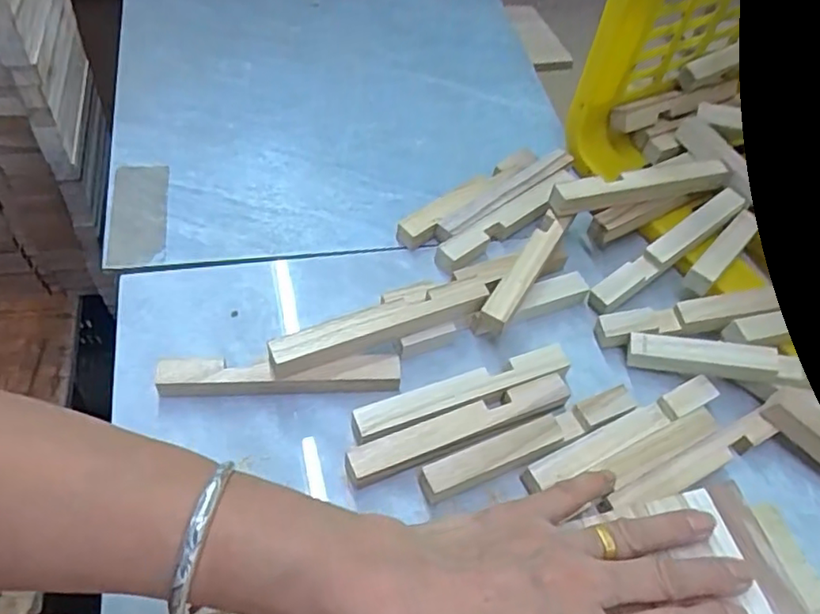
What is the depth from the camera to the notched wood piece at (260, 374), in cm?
39.9
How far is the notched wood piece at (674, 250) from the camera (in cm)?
47.8
